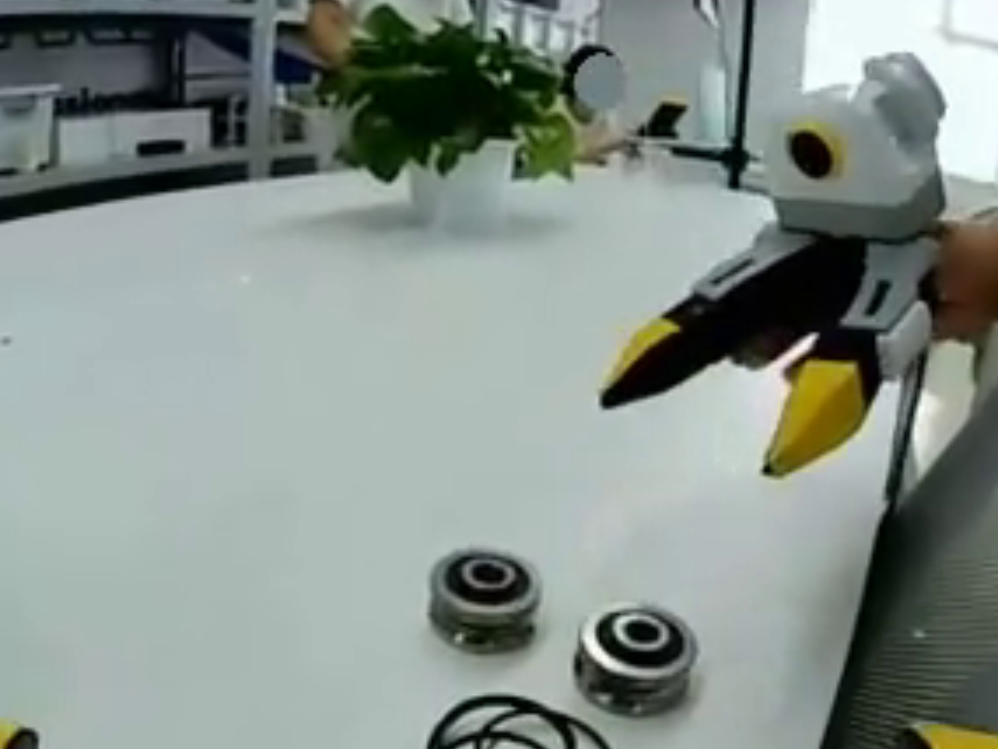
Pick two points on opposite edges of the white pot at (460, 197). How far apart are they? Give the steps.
True span ≈ 13.0 cm
Edge pixels: (411, 185), (509, 185)
Span in the image = 509 - 411 = 98 px
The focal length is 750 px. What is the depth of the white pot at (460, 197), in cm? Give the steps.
Distance = focal length · true span / span in the image = 750 · 13.0 / 98 = 99.5 cm
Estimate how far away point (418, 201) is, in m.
0.975
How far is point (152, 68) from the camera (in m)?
2.466
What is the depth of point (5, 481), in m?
0.329
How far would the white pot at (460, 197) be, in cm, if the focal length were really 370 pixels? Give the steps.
Distance = focal length · true span / span in the image = 370 · 13.0 / 98 = 49.1 cm
